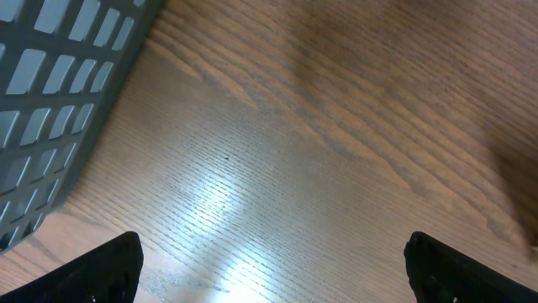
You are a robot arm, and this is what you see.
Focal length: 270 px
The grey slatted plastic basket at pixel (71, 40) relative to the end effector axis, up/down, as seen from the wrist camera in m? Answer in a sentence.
I'd say 0.061 m up.

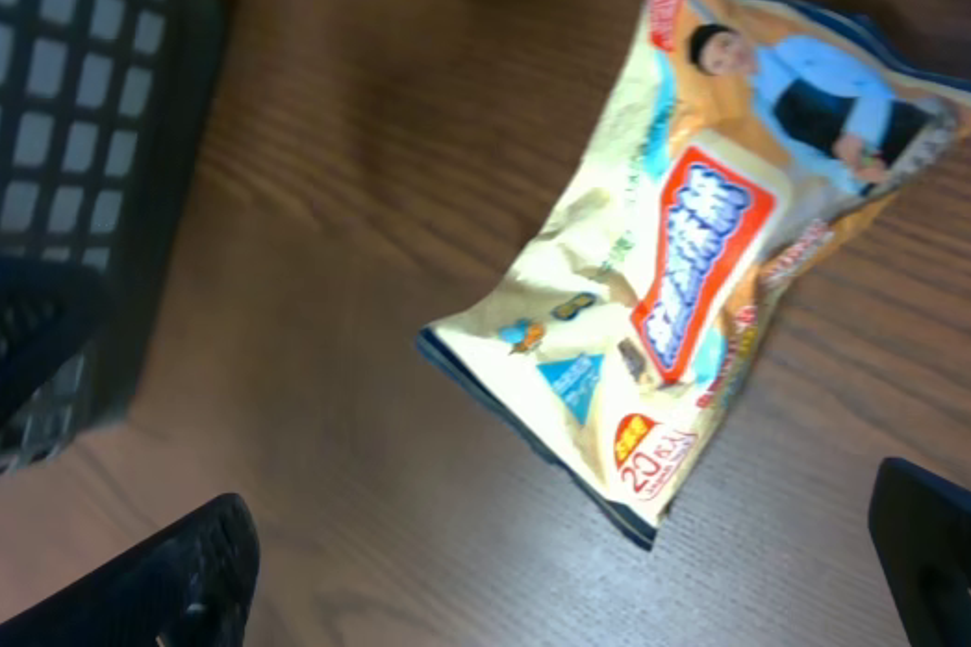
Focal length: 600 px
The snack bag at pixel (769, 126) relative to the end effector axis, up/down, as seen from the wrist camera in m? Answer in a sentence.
I'd say 0.045 m up.

